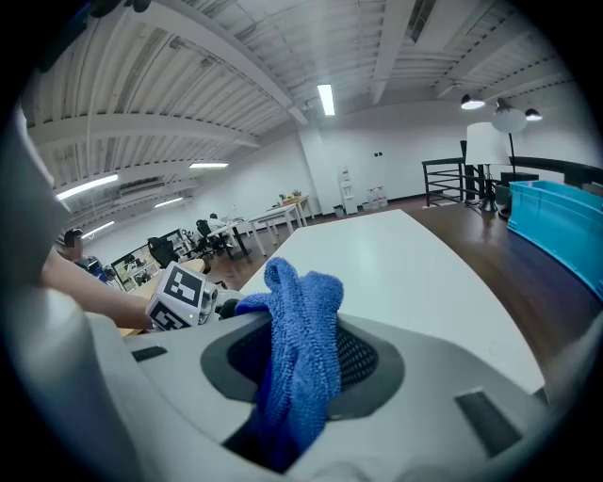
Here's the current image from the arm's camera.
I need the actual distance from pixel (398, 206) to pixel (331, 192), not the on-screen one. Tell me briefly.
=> 174cm or so.
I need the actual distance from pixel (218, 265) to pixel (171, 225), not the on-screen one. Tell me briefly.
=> 348cm or so.
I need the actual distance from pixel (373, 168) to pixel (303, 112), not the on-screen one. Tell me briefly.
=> 223cm or so.
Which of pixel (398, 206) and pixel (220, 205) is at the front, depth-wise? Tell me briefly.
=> That would be pixel (398, 206).
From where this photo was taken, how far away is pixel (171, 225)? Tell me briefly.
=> Close to 433cm.
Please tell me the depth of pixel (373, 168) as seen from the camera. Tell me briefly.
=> Around 323cm.
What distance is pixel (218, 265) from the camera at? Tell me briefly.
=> About 314cm from the camera.
